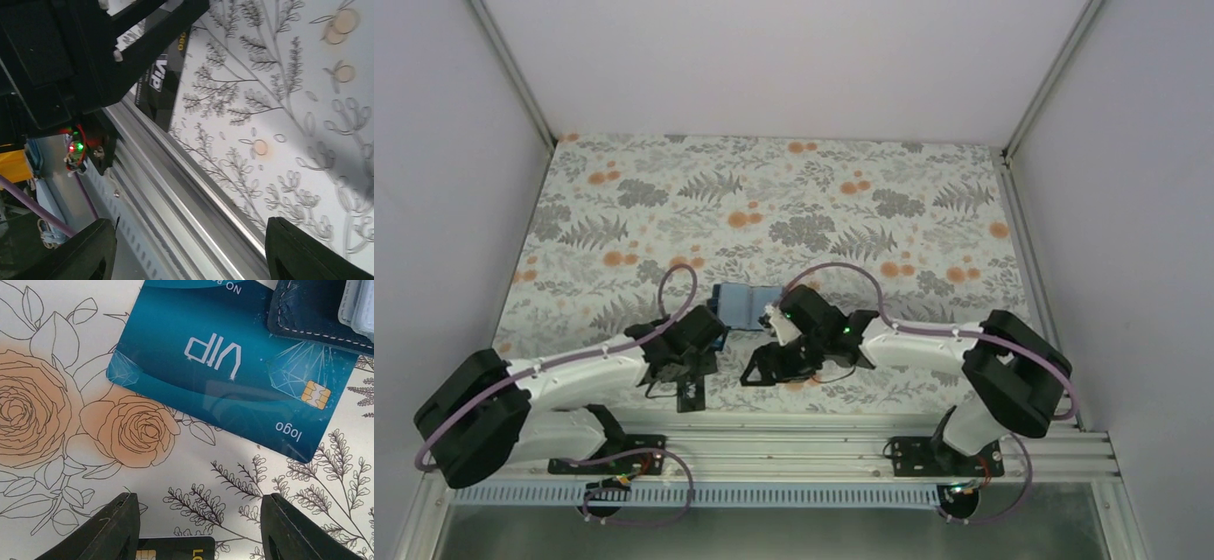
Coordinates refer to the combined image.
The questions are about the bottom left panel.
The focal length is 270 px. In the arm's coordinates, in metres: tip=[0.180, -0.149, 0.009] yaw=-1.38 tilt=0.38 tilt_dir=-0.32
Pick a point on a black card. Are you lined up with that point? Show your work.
Black card: pixel (175, 548)
Where the gripper would land: (197, 499)
Error right in the image ≈ -0.009 m
Error up in the image ≈ -0.019 m
Image right, in the arm's axes = (cos(yaw), sin(yaw)) = (cos(-1.38), sin(-1.38)) = (0.190, -0.982)
Image up, in the arm's axes = (-sin(yaw), cos(yaw)) = (0.982, 0.190)
Move = error right × image right + error up × image up = -0.009 × (0.190, -0.982) + (-0.019) × (0.982, 0.190) = (-0.020, 0.005) m
Goal = tip + move = (0.180, -0.149) + (-0.020, 0.005) = (0.160, -0.144) m
Length of the move = √((-0.020)² + 0.005²) = 0.021 m
Lined up (within 0.02 m)? 0.021 ≥ 0.02, so no
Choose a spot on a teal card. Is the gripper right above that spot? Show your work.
Teal card: pixel (223, 369)
Where the gripper would land: (197, 499)
Error right in the image ≈ 0.010 m
Error up in the image ≈ 0.049 m
Image right, in the arm's axes = (cos(yaw), sin(yaw)) = (cos(-1.38), sin(-1.38)) = (0.190, -0.982)
Image up, in the arm's axes = (-sin(yaw), cos(yaw)) = (0.982, 0.190)
Move = error right × image right + error up × image up = 0.010 × (0.190, -0.982) + 0.049 × (0.982, 0.190) = (0.050, -0.001) m
Goal = tip + move = (0.180, -0.149) + (0.050, -0.001) = (0.230, -0.150) m
Length of the move = √(0.050² + (-0.001)²) = 0.050 m
Lined up (within 0.02 m)? 0.050 ≥ 0.02, so no
